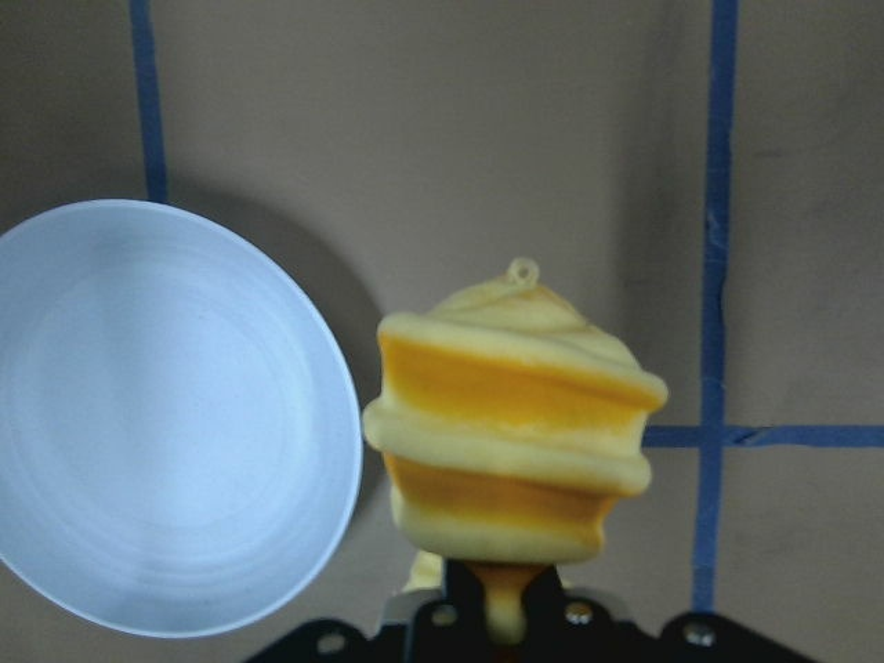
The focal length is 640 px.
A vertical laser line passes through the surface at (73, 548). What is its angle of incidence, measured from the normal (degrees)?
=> 42°
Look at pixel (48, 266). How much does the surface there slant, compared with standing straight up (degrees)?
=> 42°
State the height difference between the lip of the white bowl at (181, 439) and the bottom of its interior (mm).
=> 26 millimetres
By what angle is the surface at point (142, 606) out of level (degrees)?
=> 54°
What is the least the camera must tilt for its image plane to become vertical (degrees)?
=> 78°
